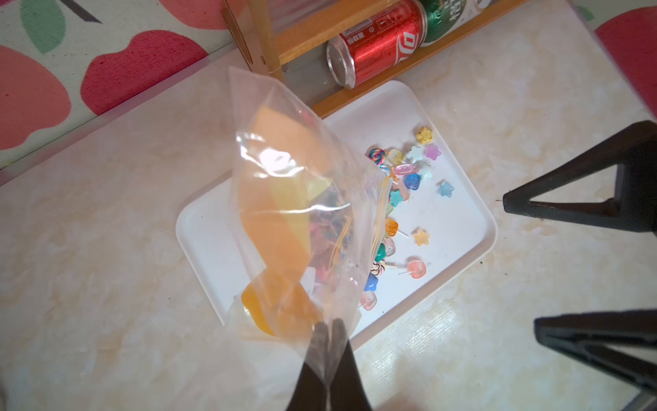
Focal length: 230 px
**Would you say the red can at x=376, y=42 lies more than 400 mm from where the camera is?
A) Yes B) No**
B

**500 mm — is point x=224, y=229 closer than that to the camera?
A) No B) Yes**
B

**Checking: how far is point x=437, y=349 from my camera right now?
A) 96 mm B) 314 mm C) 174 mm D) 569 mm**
B

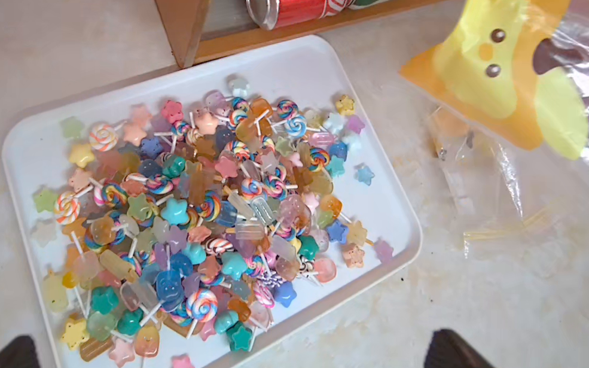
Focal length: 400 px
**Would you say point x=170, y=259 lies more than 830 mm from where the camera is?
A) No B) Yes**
A

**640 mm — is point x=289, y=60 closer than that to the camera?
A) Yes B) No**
A

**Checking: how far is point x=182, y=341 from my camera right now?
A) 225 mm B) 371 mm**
B

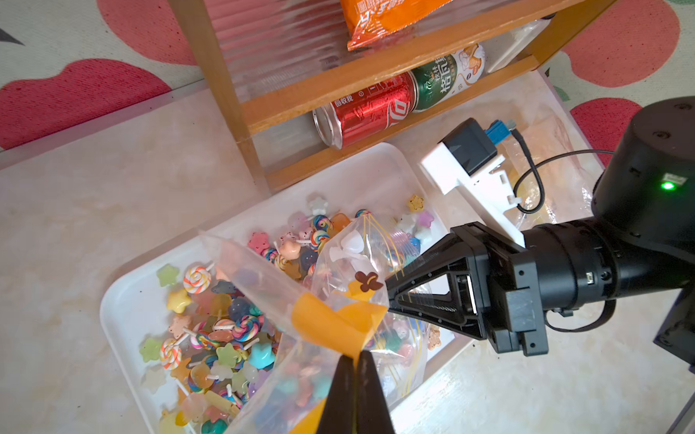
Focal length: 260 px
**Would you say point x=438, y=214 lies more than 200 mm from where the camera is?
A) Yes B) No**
A

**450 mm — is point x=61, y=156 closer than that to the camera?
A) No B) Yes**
B

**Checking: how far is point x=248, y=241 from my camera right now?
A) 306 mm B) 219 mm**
A

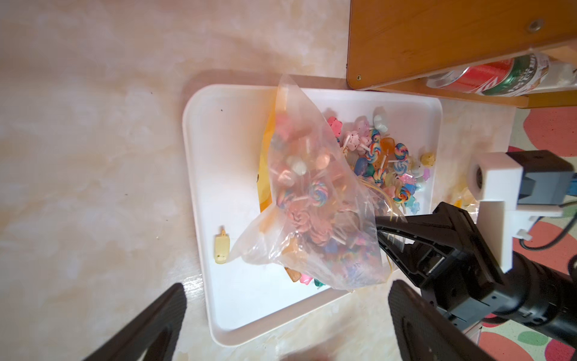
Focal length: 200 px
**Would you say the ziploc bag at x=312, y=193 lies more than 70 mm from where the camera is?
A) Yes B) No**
A

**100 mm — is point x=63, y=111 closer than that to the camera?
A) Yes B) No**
B

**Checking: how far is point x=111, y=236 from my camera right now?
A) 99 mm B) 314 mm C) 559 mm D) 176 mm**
D

